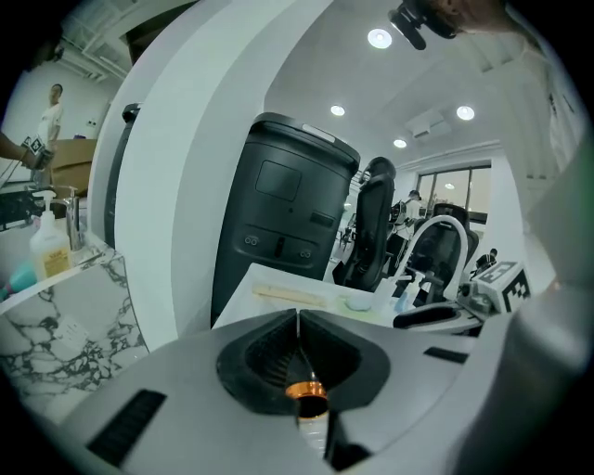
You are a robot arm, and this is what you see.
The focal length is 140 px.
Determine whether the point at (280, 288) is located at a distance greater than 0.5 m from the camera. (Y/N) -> N
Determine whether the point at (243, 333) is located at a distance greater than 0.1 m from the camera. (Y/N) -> N
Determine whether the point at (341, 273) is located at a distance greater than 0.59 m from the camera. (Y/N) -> Y
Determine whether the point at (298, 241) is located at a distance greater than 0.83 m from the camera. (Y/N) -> N
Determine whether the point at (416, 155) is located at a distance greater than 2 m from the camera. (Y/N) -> Y
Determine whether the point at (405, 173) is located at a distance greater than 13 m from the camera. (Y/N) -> N
